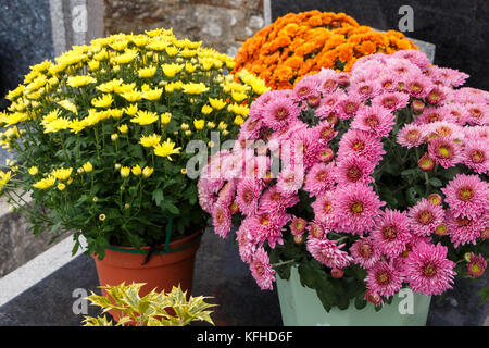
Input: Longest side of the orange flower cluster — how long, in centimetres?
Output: 35 cm, roughly.
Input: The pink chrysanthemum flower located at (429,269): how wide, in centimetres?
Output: Something like 6 cm.
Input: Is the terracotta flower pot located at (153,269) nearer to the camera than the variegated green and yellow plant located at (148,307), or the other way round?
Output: Going with the variegated green and yellow plant.
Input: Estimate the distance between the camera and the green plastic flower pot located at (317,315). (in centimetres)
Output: The camera is 110 cm from the green plastic flower pot located at (317,315).
